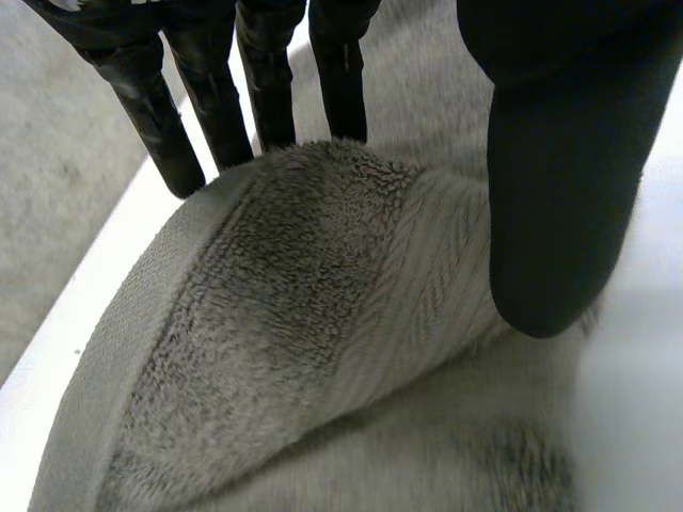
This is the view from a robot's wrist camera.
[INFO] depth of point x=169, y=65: 0.710 m
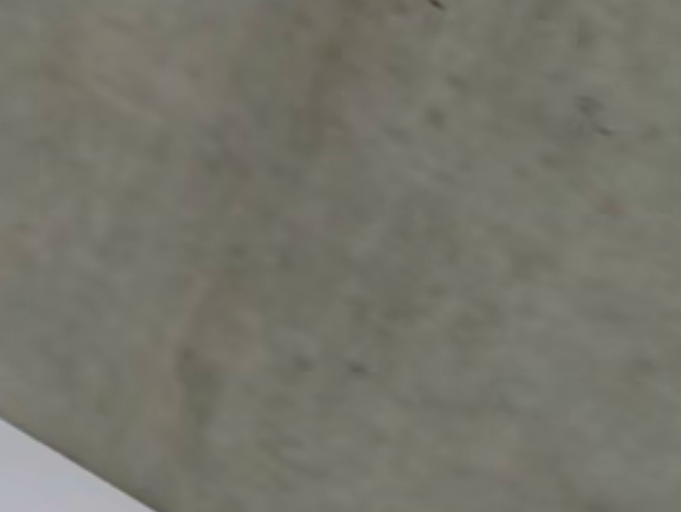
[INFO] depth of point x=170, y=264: 0.724 m
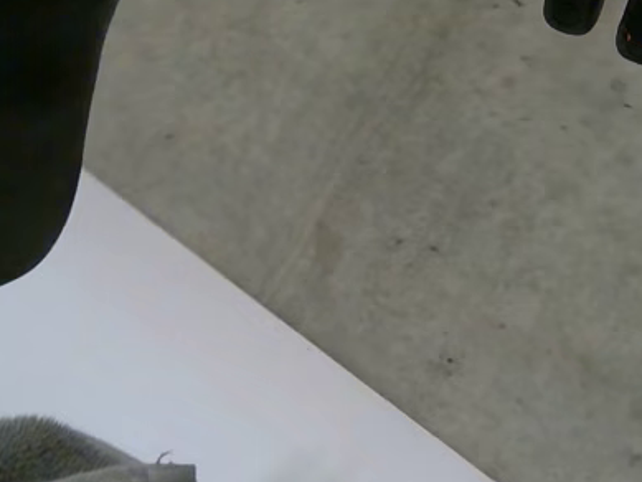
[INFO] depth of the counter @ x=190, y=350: 0.637 m
